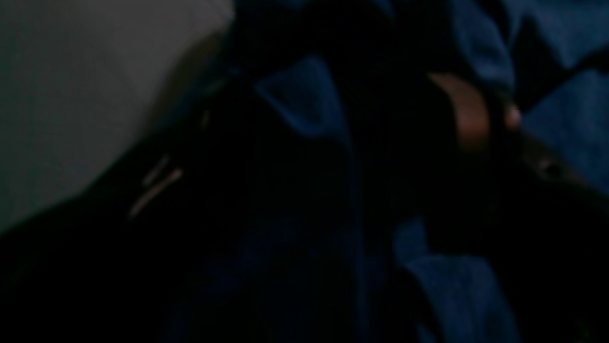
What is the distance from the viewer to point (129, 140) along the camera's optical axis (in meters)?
0.135

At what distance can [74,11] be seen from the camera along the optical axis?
0.132 metres

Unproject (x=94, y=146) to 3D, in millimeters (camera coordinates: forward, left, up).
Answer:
(133, 63, 8)

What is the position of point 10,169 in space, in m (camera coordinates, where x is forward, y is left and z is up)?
(0.129, 0.083, 0.001)

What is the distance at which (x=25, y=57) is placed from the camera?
0.129 meters

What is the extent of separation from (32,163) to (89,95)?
25 mm

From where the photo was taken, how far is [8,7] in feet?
0.421

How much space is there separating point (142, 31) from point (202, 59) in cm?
2.0

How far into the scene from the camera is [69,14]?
132 mm

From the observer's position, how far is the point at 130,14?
135 mm

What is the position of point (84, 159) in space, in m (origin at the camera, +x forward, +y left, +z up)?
(0.132, 0.065, 0.004)

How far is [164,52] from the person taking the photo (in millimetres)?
137

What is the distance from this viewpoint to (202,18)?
0.140 metres

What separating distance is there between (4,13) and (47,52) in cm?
1.6

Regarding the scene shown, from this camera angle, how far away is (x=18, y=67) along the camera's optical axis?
129mm

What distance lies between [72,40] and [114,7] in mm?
16
